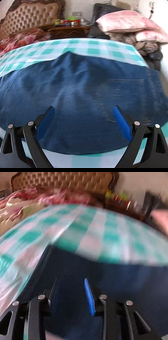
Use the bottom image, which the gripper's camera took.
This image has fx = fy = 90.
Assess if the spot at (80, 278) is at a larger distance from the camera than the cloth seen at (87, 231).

no

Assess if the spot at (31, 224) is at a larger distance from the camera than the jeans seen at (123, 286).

yes

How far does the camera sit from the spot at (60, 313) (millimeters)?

The camera is 107 millimeters from the spot at (60, 313).

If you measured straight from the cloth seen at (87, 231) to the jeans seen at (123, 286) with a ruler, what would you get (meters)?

0.198 meters or so.

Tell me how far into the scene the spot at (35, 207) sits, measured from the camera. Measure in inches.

16.7 inches or so.

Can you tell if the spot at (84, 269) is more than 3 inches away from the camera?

yes

